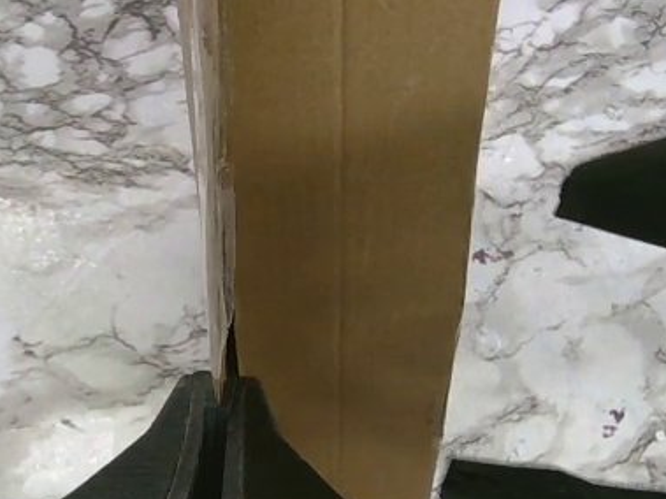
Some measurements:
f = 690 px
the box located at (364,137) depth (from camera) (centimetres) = 15
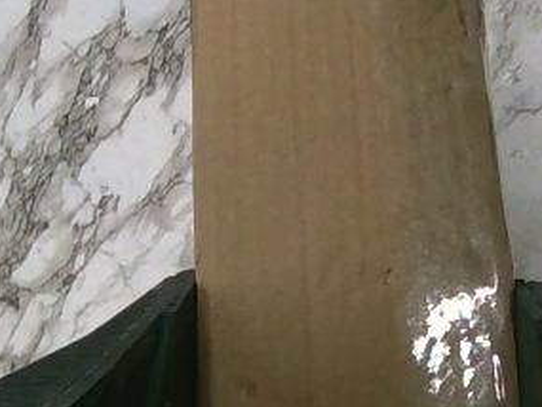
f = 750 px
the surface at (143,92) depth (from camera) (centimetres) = 40
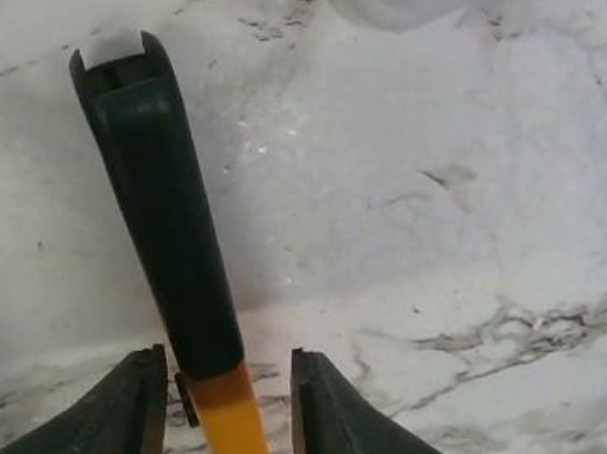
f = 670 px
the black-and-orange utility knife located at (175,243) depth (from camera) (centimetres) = 13
